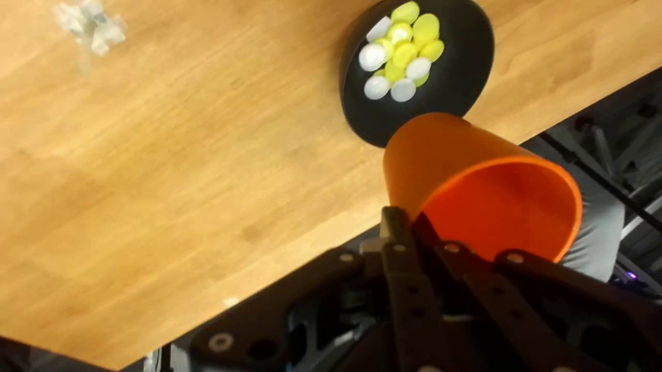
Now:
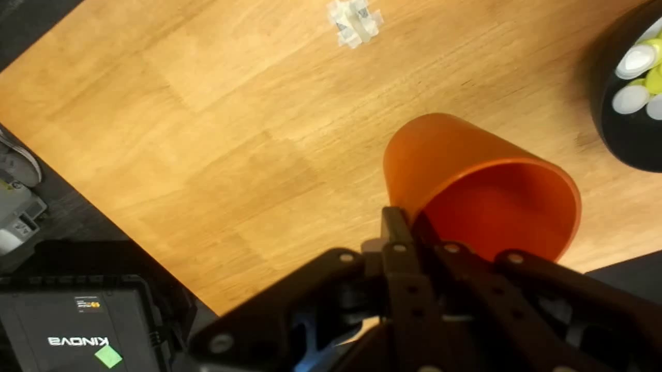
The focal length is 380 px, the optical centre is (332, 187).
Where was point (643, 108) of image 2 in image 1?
[388, 93]
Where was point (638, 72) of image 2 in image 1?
[378, 65]
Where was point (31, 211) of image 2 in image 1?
out of view
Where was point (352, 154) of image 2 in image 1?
[137, 161]
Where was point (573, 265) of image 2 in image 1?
[369, 221]
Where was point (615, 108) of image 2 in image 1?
[367, 96]
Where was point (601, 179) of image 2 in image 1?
[373, 151]
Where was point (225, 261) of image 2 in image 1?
[20, 290]
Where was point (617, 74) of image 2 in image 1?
[363, 67]
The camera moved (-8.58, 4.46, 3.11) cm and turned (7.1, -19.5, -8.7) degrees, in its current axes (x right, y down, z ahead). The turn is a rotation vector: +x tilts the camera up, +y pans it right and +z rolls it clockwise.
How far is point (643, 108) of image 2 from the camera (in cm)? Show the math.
In image 1: (388, 93)
Lens distortion: small
Without the rotation = (388, 93) rotated by (-7.1, 19.5, 8.7) degrees = (542, 155)
Shift in x = 542 - 643 = -101 px
Pixels from centre = 542 - 332 = 210 px
Depth = (focal length · move right - pixels from centre · move ahead) / shift = (380 · (-8.58) - 210 · 3.11) / (-101) = (-3260.4 - 653.1) / (-101) = -3913.5 / (-101) = 38.7 cm
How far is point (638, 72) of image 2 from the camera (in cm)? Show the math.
In image 1: (378, 65)
Lens distortion: small
Without the rotation = (378, 65) rotated by (-7.1, 19.5, 8.7) degrees = (533, 124)
Shift in x = 533 - 638 = -105 px
Pixels from centre = 533 - 332 = 201 px
Depth = (focal length · move right - pixels from centre · move ahead) / shift = (380 · (-8.58) - 201 · 3.11) / (-105) = (-3260.4 - 625.11) / (-105) = -3885.51 / (-105) = 37.0 cm
